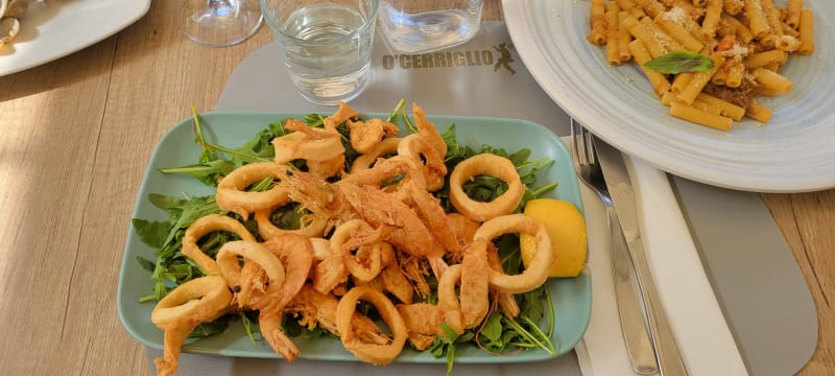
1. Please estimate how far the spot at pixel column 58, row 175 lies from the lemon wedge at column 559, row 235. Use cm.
approximately 37.3 centimeters
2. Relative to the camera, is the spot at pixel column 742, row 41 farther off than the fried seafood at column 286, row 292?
yes
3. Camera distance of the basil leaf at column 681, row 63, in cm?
approximately 62.6 centimeters
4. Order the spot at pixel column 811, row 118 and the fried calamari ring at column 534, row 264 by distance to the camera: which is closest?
the fried calamari ring at column 534, row 264
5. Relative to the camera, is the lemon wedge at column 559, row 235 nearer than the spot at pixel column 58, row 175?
yes
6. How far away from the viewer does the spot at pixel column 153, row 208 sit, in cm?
approximately 56.7 centimeters
